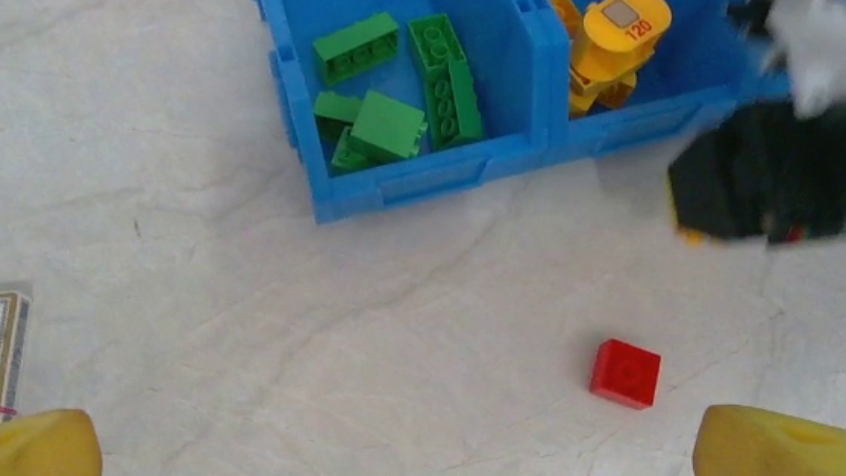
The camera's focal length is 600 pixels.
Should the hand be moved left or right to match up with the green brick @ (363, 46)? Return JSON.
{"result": "left"}

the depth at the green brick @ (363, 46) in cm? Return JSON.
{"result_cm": 43.4}

